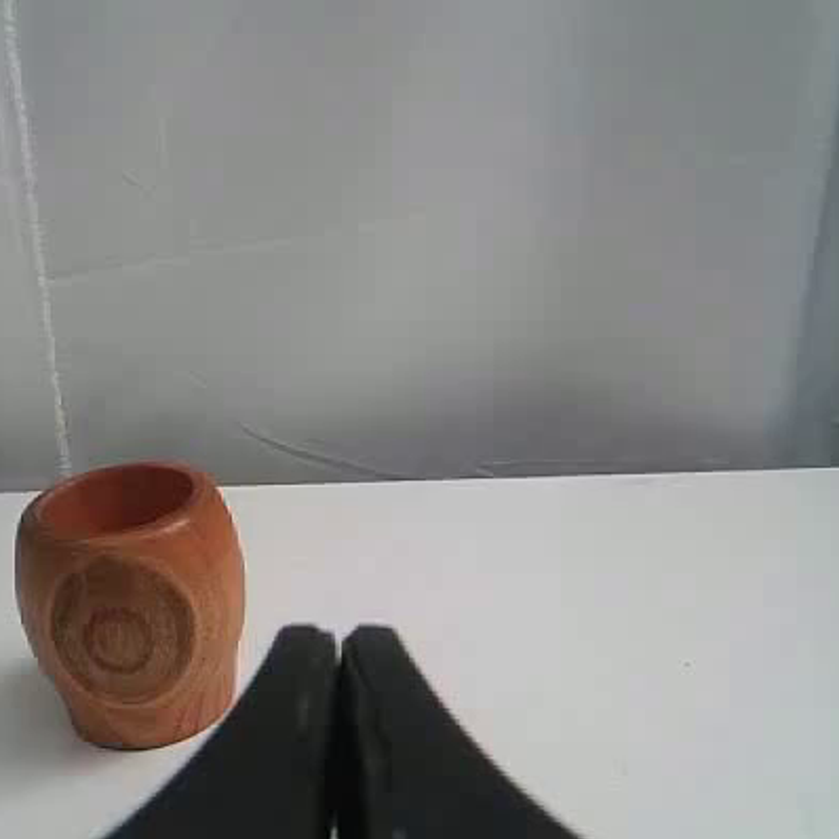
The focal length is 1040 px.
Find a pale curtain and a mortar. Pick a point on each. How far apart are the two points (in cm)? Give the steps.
Pale curtain: at (452, 235), depth ≈ 77.8 cm
Mortar: at (129, 603), depth ≈ 45.0 cm
Gap across the image ≈ 29.4 cm
Depth gap = 77.8 - 45.0 = 32.8 cm
Straight-line distance = sqrt(gap across the image^2 + depth gap^2) = sqrt(29.4^2 + 32.8^2) = 44.0 cm
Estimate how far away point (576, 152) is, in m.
0.74
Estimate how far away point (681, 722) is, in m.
0.48
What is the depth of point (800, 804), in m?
0.42
